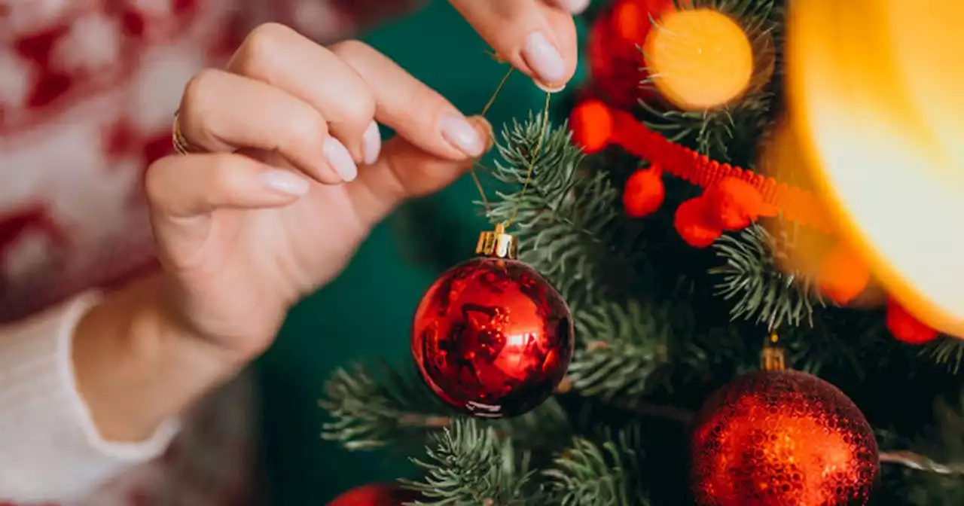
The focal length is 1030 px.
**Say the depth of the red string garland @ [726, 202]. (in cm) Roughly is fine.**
About 32 centimetres from the camera.

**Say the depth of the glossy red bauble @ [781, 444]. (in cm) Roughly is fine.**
About 32 centimetres from the camera.

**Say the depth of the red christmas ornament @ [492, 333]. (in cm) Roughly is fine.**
About 32 centimetres from the camera.

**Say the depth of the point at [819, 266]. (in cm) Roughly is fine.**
About 33 centimetres from the camera.

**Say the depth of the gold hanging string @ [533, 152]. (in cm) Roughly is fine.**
About 35 centimetres from the camera.

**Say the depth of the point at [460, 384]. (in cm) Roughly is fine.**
About 33 centimetres from the camera.

